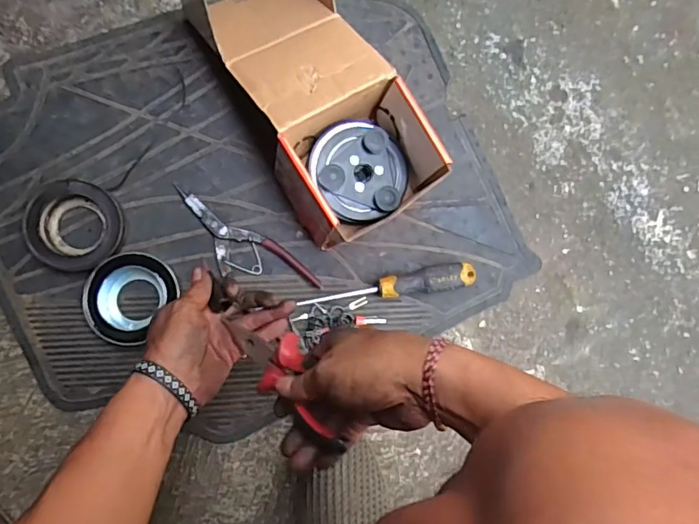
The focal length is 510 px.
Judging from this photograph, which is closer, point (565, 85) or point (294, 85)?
point (294, 85)

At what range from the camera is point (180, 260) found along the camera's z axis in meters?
0.571

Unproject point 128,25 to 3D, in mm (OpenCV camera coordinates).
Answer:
(-253, -270, 582)

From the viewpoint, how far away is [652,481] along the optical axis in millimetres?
135

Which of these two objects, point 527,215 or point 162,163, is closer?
point 162,163

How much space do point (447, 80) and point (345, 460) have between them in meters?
0.453

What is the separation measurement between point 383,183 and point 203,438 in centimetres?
33.7

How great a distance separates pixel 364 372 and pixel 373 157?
30.2cm

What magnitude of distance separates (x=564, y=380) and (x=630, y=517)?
564 millimetres

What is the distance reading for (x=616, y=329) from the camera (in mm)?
658

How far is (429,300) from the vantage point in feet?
2.026

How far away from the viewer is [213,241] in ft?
1.873

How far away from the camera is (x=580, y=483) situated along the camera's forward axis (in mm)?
138

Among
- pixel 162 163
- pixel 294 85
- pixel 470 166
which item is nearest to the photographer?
pixel 294 85

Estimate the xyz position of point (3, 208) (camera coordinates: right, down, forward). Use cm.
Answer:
(-36.7, -5.7, 54.0)

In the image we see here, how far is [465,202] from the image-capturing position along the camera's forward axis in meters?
0.622

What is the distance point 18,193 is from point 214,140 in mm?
214

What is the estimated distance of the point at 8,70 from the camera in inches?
21.90

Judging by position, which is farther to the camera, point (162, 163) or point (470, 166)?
point (470, 166)

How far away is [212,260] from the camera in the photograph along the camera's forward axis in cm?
56.8

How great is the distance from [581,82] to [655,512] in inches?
26.00

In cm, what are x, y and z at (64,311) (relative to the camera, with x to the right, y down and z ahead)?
(-30.5, 5.3, 54.6)

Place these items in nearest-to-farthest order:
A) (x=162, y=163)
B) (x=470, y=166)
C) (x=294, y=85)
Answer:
1. (x=294, y=85)
2. (x=162, y=163)
3. (x=470, y=166)
